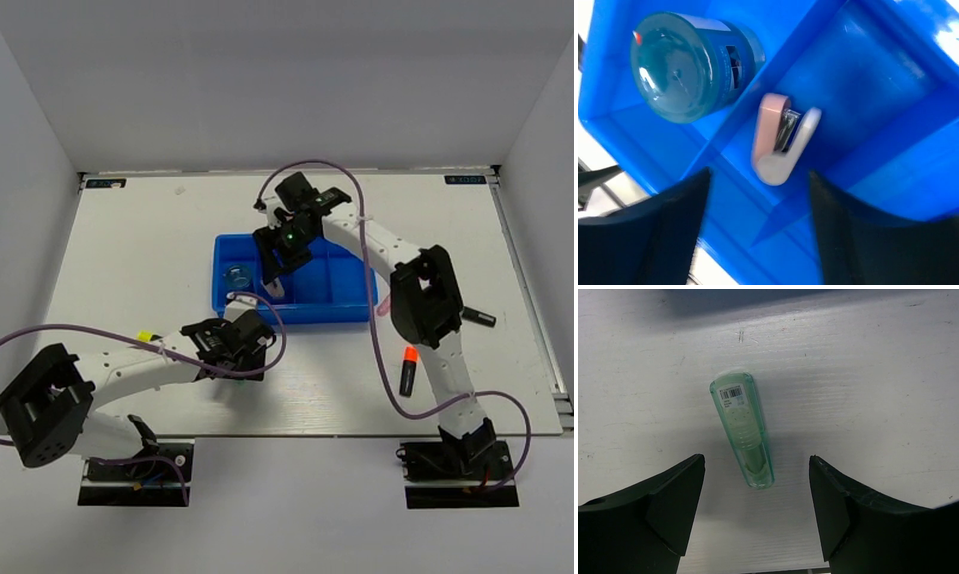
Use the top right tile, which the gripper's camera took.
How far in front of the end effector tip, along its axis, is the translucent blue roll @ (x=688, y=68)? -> 3.4 centimetres
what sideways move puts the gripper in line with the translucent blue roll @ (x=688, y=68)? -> 3.9 centimetres to the left
